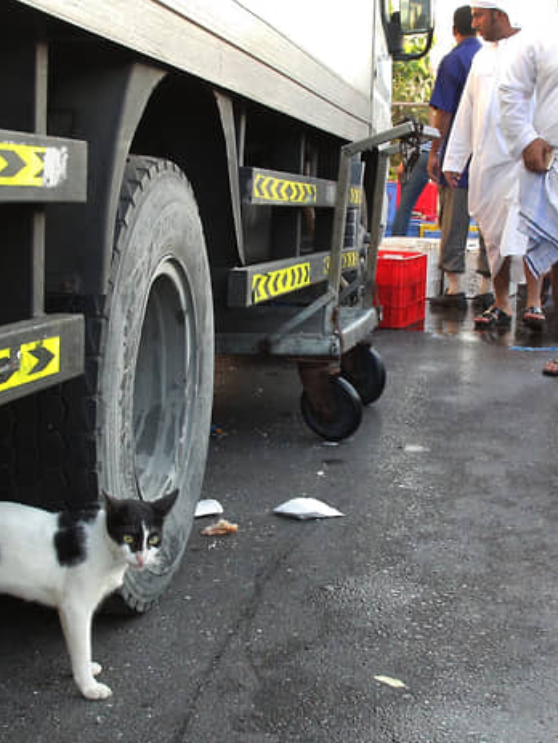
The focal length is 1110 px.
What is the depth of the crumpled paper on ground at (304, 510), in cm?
346.9
